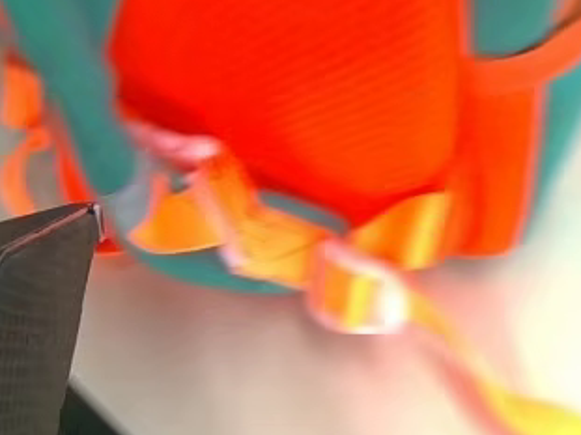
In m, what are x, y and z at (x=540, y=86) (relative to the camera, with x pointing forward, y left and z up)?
(0.170, -0.059, 0.031)

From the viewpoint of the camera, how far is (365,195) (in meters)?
0.20

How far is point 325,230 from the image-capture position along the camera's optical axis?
0.715 feet

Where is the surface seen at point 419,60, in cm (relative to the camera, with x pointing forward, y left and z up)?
(16.4, -2.9, 3.5)

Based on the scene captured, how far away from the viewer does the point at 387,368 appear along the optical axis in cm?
23.9

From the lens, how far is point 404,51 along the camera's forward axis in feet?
0.53

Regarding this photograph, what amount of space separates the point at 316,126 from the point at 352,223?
0.139 feet

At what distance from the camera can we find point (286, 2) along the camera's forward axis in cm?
15.7

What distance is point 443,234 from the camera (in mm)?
212

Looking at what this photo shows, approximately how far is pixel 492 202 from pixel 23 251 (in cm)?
15.1

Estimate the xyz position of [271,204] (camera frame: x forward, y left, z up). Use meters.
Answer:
(0.213, 0.005, 0.004)

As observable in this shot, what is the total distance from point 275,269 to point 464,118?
72 millimetres

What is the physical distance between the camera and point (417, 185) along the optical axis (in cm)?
20.0

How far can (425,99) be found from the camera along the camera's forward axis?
174mm

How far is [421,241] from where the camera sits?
21.1 cm
